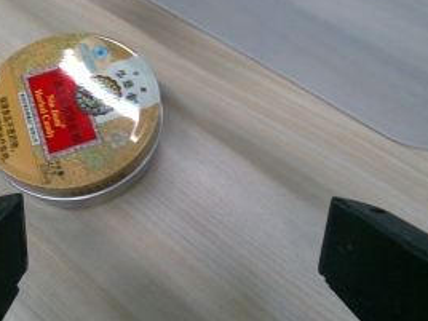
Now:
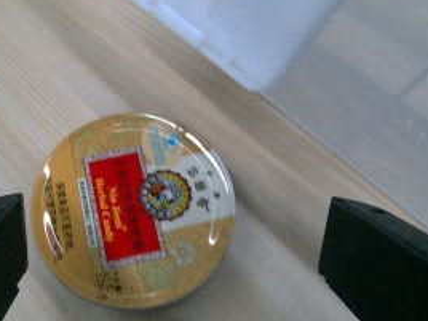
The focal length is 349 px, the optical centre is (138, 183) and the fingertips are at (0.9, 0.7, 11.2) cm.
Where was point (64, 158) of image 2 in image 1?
[5, 78]
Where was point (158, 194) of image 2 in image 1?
[92, 95]
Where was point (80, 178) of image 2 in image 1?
[21, 91]
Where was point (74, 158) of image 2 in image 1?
[14, 77]
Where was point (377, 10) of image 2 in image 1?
out of view
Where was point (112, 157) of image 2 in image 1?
[48, 71]
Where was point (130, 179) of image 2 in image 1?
[66, 86]
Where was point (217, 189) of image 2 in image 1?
[144, 84]
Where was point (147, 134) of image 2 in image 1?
[78, 50]
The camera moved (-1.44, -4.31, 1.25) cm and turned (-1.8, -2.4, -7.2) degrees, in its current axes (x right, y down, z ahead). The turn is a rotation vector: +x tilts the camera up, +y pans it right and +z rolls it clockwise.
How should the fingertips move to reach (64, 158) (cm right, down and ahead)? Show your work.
In image 1: (5, 78)
Lens distortion: small
Corrected for the turn = (5, 78) rotated by (1.8, 2.4, 7.2) degrees = (35, 53)
Disparity in y = 53 − 158 = -105 px
Pixels from centre = 53 − 183 = -130 px
Depth = (focal length × move down − pixels from centre × move ahead) ÷ disparity = (349 × (-4.31) − (-130) × 1.25) ÷ (-105) = (-1504.19 − (-162.5)) ÷ (-105) = -1341.69 ÷ (-105) = 12.8 cm
Right of the camera = (x − centre x) × depth ÷ focal length = (64 − 138) × 12.8 ÷ 349 = -2.7 cm
Down from the camera = (y − centre y) × depth ÷ focal length = (158 − 183) × 12.8 ÷ 349 = -0.9 cm
Offset = (right, down, depth) − fingertips = (-2.7, -0.9, 12.8) − (0.9, 0.7, 11.2) = (-3.6, -1.6, 1.6) cm
Between the fingers? no
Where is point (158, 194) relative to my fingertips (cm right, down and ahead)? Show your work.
In image 1: (92, 95)
Lens distortion: small
Corrected for the turn = (92, 95) rotated by (1.8, 2.4, 7.2) degrees = (119, 79)
Disparity in y = 79 − 194 = -115 px
Pixels from centre = 79 − 183 = -104 px
Depth = (focal length × move down − pixels from centre × move ahead) ÷ disparity = (349 × (-4.31) − (-104) × 1.25) ÷ (-115) = (-1504.19 − (-130)) ÷ (-115) = -1374.19 ÷ (-115) = 11.9 cm
Right of the camera = (x − centre x) × depth ÷ focal length = (158 − 138) × 11.9 ÷ 349 = 0.7 cm
Down from the camera = (y − centre y) × depth ÷ focal length = (194 − 183) × 11.9 ÷ 349 = 0.4 cm
Offset = (right, down, depth) − fingertips = (0.7, 0.4, 11.9) − (0.9, 0.7, 11.2) = (-0.2, -0.3, 0.7) cm
Between the fingers? maybe
